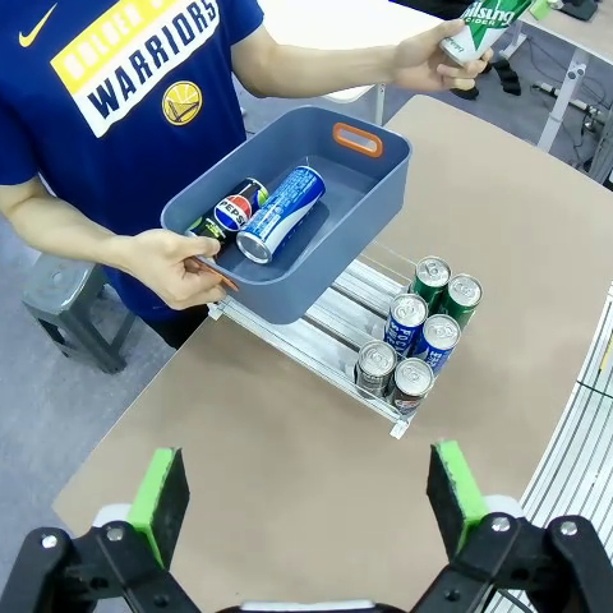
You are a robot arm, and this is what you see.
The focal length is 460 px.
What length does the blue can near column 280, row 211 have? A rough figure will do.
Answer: 14cm
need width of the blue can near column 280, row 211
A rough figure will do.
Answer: 5cm
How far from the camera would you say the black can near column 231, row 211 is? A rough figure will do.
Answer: 54cm
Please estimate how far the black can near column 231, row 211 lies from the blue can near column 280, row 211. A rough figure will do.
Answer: 6cm
